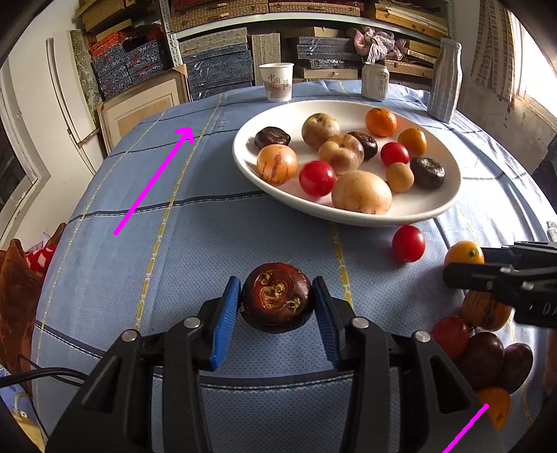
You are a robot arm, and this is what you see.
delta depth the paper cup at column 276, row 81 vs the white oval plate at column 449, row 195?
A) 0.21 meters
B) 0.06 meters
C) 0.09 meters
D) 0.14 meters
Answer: A)
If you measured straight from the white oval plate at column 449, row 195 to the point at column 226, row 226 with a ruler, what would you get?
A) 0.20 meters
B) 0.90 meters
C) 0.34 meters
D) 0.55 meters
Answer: A)
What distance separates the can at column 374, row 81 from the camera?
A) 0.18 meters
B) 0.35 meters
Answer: B)
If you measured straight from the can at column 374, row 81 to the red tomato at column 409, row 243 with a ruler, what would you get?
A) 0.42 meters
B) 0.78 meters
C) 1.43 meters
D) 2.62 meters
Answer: A)
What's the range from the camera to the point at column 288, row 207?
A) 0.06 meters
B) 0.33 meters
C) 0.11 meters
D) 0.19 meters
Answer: D)
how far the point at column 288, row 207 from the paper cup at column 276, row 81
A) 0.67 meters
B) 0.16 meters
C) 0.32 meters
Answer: C)
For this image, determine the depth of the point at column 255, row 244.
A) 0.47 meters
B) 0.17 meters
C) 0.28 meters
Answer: B)
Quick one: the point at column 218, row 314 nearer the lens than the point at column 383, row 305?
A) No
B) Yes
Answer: B)
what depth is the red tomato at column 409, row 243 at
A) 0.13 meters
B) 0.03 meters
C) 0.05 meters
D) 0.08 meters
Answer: A)
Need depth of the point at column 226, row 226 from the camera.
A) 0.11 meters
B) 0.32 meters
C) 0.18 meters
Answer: C)
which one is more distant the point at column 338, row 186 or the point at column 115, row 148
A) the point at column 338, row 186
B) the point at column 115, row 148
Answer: B)
